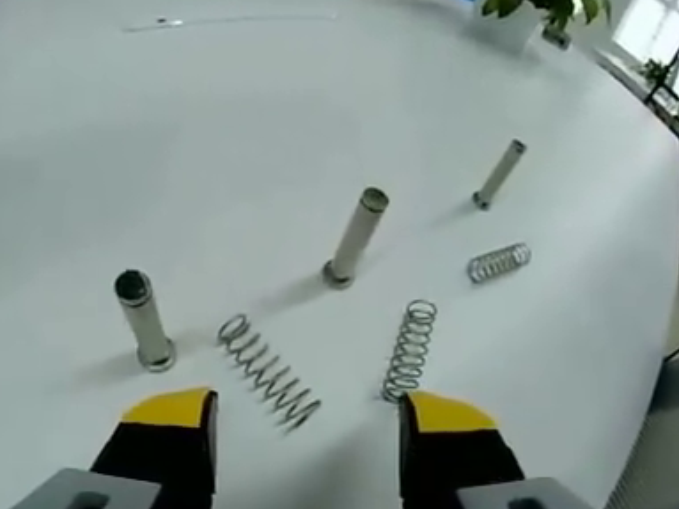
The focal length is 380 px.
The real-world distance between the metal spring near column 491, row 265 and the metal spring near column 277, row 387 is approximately 5.9 inches.
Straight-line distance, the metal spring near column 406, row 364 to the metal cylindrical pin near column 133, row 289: 4.9 inches.
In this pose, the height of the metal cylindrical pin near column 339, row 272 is 2.3 inches.
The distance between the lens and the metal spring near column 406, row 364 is 6.5 inches.
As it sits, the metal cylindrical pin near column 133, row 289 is 2.3 inches tall.
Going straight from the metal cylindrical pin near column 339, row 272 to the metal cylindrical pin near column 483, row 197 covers 5.6 inches.
